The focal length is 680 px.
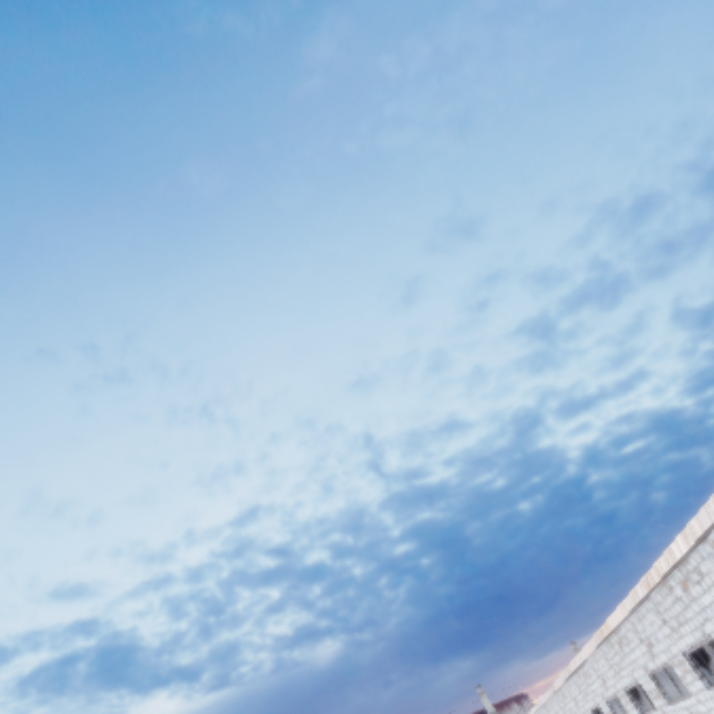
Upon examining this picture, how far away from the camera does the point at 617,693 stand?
30160 mm

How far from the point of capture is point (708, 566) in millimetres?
17226

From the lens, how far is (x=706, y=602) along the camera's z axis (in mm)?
18252

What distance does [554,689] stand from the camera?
4182 centimetres

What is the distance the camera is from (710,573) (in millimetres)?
17289

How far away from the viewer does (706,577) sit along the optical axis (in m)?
17.6

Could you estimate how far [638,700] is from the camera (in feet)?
94.6
